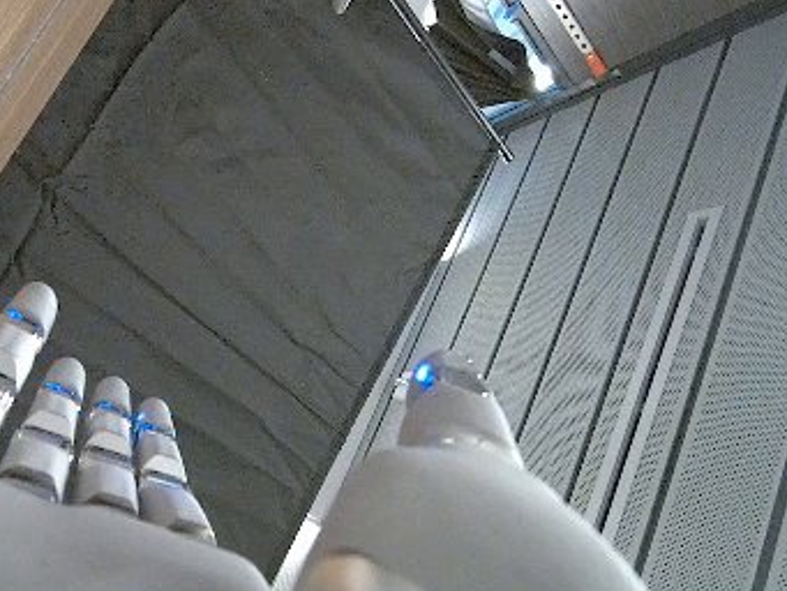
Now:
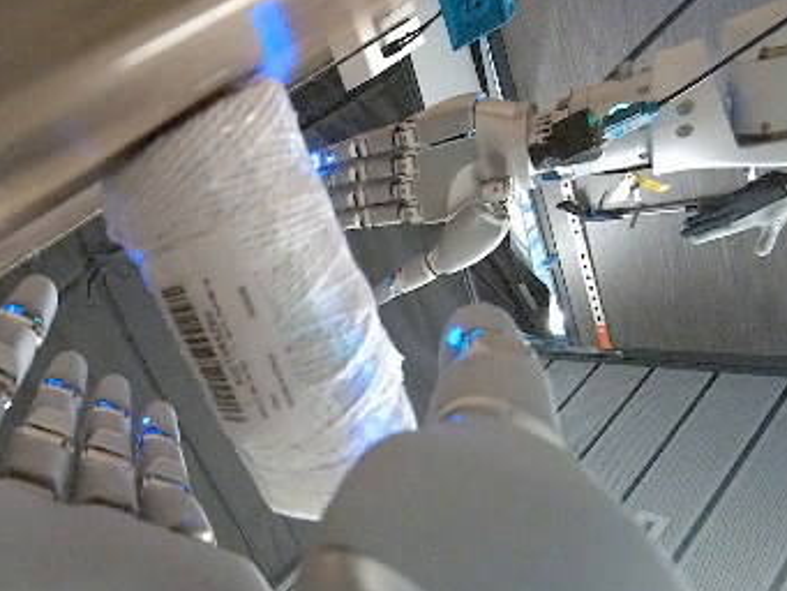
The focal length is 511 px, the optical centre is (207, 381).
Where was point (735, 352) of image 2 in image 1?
[743, 4]
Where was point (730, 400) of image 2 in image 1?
[751, 58]
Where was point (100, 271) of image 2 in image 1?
[57, 194]
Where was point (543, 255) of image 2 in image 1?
[503, 7]
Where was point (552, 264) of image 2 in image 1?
[516, 13]
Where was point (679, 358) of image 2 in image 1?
[683, 44]
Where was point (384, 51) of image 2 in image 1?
out of view
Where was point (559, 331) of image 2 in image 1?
[547, 82]
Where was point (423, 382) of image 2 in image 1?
[420, 174]
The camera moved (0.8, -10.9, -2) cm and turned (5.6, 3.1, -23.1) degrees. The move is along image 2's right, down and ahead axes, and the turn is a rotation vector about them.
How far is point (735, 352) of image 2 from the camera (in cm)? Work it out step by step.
Same point in image 1: (743, 4)
Lens distortion: small, but non-square pixels can throw off triangulation
Estimated depth ≈ 183.8 cm
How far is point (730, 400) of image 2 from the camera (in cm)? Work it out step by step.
Same point in image 1: (751, 58)
Lens distortion: small, but non-square pixels can throw off triangulation
Estimated depth ≈ 177.4 cm
